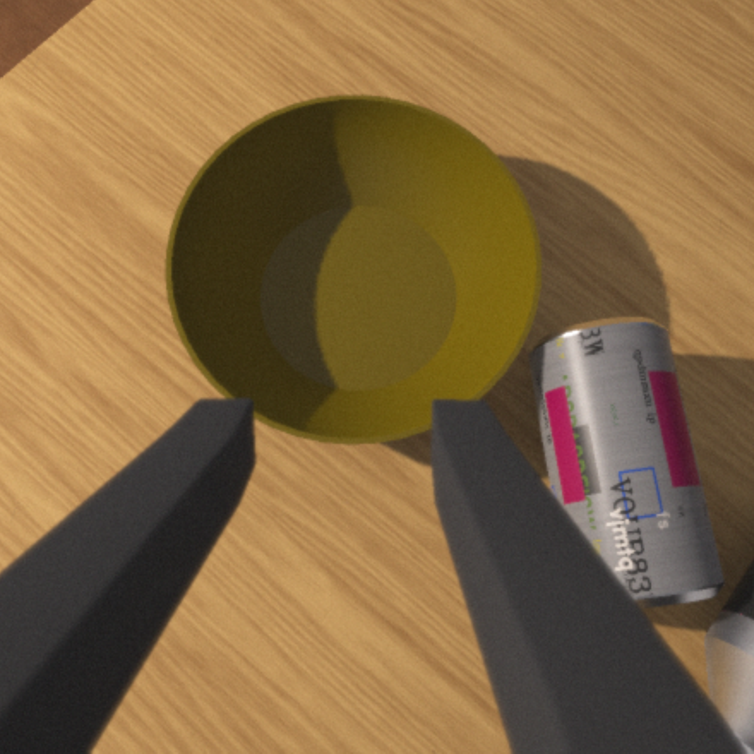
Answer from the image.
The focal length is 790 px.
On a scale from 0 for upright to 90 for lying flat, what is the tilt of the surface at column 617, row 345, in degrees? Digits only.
88
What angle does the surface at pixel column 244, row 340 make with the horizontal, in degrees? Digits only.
49
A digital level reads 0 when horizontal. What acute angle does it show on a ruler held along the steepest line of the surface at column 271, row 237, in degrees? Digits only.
45
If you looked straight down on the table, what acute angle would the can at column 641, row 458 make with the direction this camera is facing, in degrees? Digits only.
5
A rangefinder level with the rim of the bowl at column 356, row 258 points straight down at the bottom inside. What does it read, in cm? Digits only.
5
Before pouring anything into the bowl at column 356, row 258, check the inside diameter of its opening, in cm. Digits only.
16
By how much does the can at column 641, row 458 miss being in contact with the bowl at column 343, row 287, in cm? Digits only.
1
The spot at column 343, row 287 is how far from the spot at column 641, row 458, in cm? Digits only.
17
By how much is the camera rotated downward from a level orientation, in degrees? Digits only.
76
